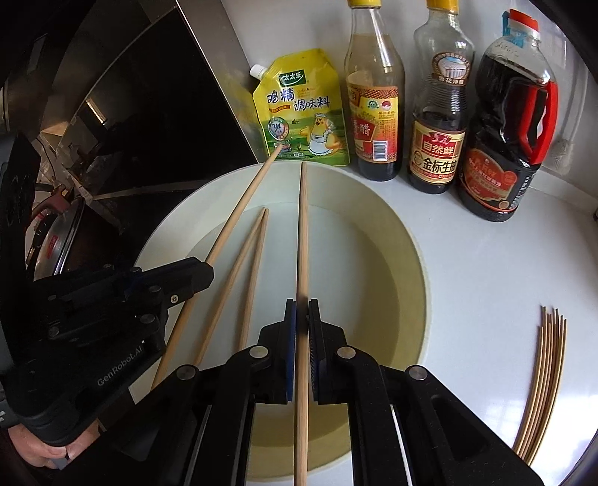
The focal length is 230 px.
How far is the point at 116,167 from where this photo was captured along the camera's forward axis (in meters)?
0.409

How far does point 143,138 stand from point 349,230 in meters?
0.384

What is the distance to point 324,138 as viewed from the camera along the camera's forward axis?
28.7 centimetres

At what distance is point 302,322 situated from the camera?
0.117 metres

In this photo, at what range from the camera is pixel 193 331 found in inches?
8.65

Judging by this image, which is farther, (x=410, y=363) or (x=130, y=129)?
(x=130, y=129)

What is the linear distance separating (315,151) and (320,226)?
0.433 ft

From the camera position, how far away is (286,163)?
22.4 cm

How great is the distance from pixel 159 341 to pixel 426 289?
5.94 inches

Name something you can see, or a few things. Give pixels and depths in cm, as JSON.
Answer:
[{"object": "white counter", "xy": [486, 269], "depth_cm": 19.5}, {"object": "yellow seasoning pouch", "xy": [303, 112], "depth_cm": 27.3}]

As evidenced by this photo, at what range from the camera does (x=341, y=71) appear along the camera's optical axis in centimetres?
21.6

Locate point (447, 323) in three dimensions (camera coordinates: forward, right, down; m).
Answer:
(0.184, 0.144, 0.067)

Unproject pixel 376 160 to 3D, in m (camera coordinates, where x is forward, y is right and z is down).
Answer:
(0.255, 0.094, -0.115)

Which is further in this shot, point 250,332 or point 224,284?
point 224,284

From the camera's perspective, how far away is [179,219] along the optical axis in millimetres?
248

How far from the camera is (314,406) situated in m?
0.159

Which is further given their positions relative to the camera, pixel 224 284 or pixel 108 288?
pixel 224 284

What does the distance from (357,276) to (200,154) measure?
0.975 ft
